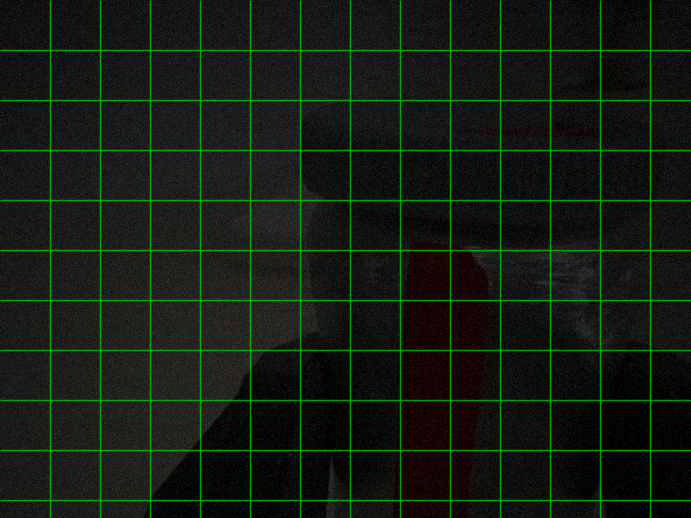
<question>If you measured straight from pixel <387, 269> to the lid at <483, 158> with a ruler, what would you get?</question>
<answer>About 1.6 cm, straight-line.</answer>
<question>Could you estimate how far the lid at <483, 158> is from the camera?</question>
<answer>About 6.6 cm from the camera.</answer>
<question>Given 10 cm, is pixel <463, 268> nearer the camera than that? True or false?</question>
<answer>true</answer>
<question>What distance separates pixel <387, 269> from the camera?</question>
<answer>It's 7.3 cm away.</answer>
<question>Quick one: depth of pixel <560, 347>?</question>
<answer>Somewhere near 7.1 cm.</answer>
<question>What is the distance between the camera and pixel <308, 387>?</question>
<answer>Around 7.8 cm.</answer>
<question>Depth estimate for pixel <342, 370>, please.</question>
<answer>I'd estimate 8.1 cm.</answer>
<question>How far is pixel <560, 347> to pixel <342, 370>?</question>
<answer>It comes to 2.6 cm.</answer>
